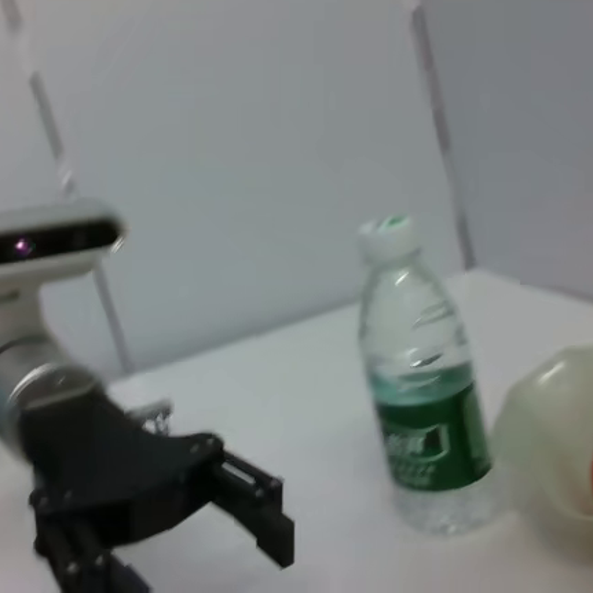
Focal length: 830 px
Pushing the fruit plate seen at x=556, y=414 leftward: does that bring it nearer the image centre?
yes
If the bottle seen at x=413, y=339 were slid sideways to the farther side edge of the photo, which edge would it reach, left or right?
left
